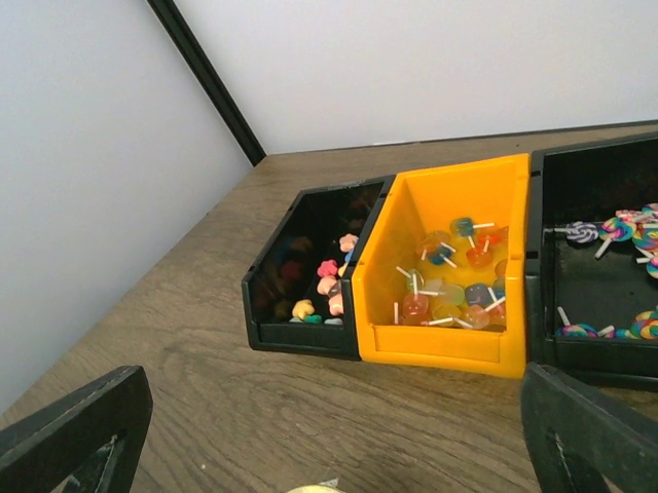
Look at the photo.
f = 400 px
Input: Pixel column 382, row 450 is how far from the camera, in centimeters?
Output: Approx. 28.6 cm
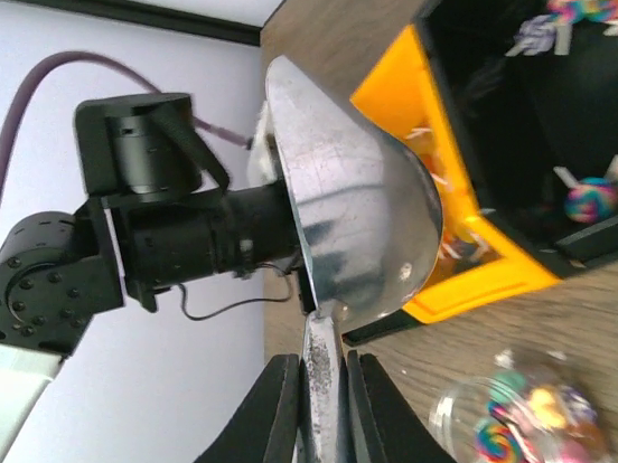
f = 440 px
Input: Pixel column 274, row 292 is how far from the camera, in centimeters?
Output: Approx. 71.3 cm
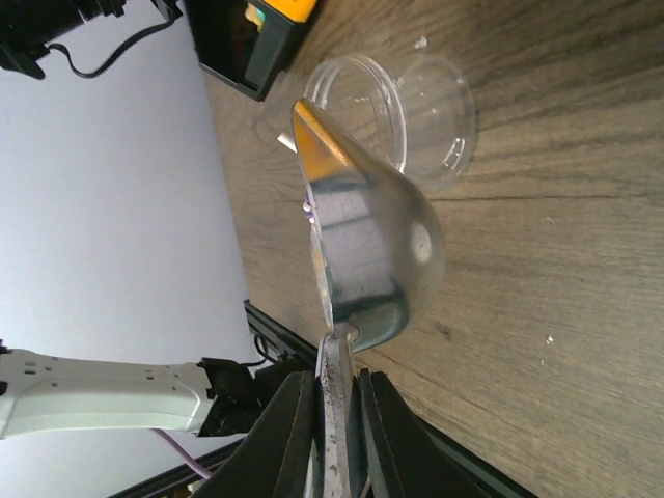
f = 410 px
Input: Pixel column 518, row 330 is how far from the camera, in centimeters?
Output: Approx. 22.0 cm
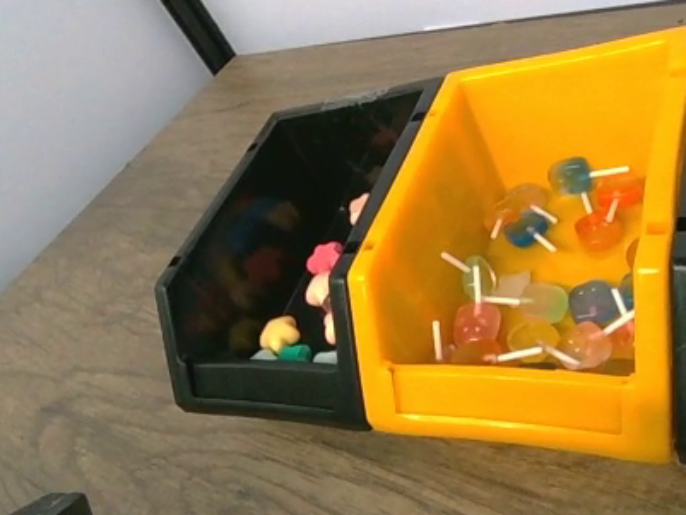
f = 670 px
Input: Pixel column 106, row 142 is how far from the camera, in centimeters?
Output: Approx. 75.8 cm
